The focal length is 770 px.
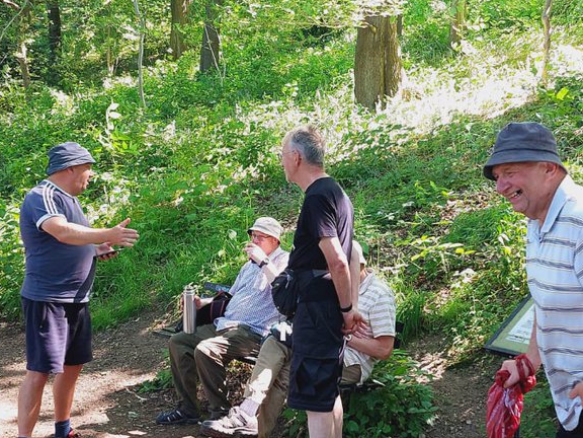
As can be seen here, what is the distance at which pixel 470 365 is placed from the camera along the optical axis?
527 centimetres

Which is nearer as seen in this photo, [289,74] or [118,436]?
[118,436]

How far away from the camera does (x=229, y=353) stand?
5317mm

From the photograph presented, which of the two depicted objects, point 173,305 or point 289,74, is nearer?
point 173,305

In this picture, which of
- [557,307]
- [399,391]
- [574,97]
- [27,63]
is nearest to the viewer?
[557,307]

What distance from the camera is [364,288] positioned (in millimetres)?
4724

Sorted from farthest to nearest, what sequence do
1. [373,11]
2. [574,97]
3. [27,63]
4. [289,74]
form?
[27,63]
[289,74]
[373,11]
[574,97]

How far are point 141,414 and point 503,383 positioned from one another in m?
3.32

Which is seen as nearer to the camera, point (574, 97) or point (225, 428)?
point (225, 428)

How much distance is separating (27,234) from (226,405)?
6.06 ft

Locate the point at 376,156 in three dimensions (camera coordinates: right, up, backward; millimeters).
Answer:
(960, 710, -8811)

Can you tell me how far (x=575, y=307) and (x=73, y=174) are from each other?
10.4 ft

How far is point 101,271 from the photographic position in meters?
8.72

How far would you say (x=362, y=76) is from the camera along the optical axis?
11105 mm

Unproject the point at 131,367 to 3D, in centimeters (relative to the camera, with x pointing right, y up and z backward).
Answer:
(-141, -131, -674)

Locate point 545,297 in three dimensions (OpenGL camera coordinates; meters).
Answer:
(0.87, -0.27, -2.68)

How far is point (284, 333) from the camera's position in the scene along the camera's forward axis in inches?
191

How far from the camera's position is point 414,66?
43.8 feet

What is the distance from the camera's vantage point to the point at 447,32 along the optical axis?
15.9m

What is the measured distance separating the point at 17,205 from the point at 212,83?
598 cm

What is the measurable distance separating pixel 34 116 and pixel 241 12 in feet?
16.4

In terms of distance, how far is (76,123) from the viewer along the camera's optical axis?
14372 mm

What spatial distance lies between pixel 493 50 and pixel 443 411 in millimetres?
8315
